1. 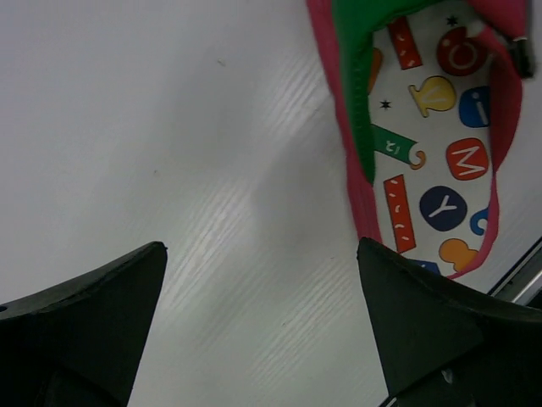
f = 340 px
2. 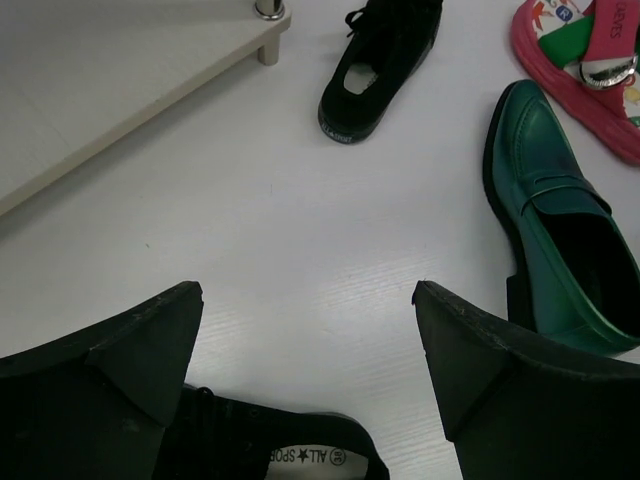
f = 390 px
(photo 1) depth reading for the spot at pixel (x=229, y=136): 23.4 cm
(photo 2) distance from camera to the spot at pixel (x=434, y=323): 12.7 cm
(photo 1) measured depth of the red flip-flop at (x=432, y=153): 18.5 cm
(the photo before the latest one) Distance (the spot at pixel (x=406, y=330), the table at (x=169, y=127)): 20.3 cm
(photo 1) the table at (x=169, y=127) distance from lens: 23.9 cm
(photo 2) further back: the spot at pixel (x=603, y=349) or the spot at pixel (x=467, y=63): the spot at pixel (x=467, y=63)
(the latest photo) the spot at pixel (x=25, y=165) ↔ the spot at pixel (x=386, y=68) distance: 32.7 cm
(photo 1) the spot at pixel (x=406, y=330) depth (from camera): 9.7 cm
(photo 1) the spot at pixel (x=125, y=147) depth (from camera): 24.5 cm
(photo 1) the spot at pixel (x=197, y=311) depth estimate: 25.7 cm
